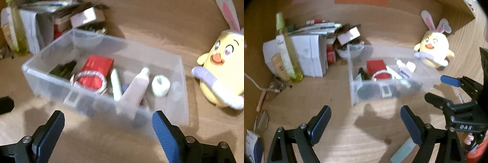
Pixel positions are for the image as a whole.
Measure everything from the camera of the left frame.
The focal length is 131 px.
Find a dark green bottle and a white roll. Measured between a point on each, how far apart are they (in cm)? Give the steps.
Dark green bottle: at (64, 70), depth ≈ 24.4 cm
White roll: at (161, 85), depth ≈ 24.6 cm
Difference across the image ≈ 19.2 cm
Depth difference = 24.6 - 24.4 = 0.2 cm
Distance = √(difference across the image² + depth difference²) = √(19.2² + 0.2²) = 19.2 cm
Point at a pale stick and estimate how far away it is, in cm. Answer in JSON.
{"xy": [116, 84], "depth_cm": 24.8}
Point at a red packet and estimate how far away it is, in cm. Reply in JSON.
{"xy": [98, 68], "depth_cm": 26.6}
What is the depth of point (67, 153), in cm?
16.2
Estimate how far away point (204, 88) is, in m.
0.23
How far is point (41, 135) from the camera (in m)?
0.07
